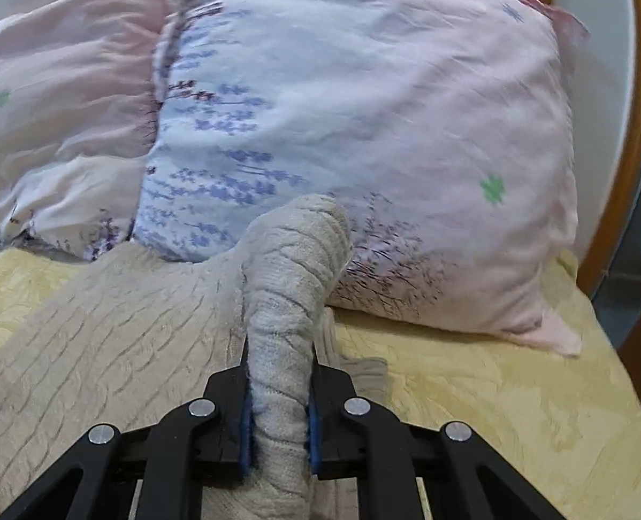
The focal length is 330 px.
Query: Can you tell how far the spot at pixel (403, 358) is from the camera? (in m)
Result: Approximately 0.248 m
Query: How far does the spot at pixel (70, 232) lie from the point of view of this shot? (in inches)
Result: Approximately 10.9 in
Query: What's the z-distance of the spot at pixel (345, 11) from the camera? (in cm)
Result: Approximately 21.8 cm
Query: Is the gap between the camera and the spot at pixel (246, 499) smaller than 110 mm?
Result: Yes
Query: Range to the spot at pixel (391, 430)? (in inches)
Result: Approximately 2.8 in
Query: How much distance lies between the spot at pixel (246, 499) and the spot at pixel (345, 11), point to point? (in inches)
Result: Approximately 12.3 in
